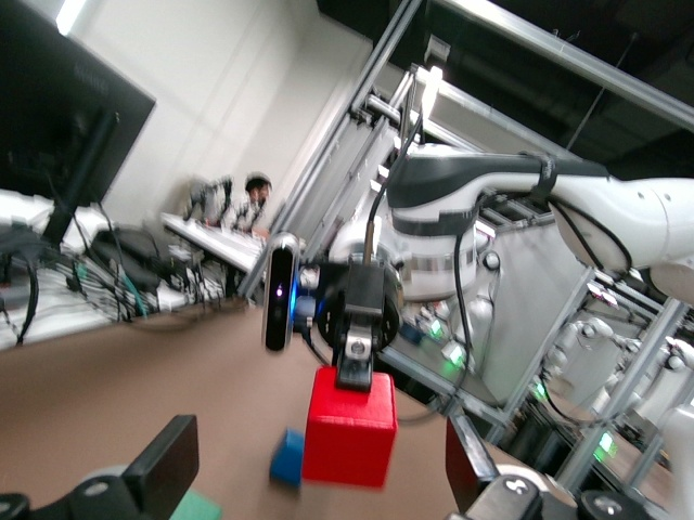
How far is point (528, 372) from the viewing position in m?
1.93

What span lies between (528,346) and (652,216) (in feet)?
5.55

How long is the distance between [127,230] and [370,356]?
3.389 ft

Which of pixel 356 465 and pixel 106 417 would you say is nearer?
pixel 356 465

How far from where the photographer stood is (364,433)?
271mm

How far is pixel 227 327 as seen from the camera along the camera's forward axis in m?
1.09

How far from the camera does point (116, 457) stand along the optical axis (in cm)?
48.2

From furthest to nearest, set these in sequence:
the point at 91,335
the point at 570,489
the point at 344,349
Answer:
the point at 570,489 > the point at 91,335 > the point at 344,349

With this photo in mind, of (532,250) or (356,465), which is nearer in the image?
(356,465)

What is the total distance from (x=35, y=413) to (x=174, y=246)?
2.916 ft

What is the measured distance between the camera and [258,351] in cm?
104.9

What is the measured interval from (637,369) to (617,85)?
33.76 inches

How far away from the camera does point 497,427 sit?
1.86 meters

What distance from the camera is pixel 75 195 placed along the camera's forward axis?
87.4 centimetres

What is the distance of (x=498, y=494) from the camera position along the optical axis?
10.1 centimetres

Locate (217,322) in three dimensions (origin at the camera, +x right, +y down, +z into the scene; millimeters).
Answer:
(-344, 148, 1084)

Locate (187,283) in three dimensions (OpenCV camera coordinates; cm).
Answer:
(-46.7, 5.2, 119.7)

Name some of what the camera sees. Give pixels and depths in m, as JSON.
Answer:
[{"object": "red block", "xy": [347, 428], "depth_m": 0.269}]
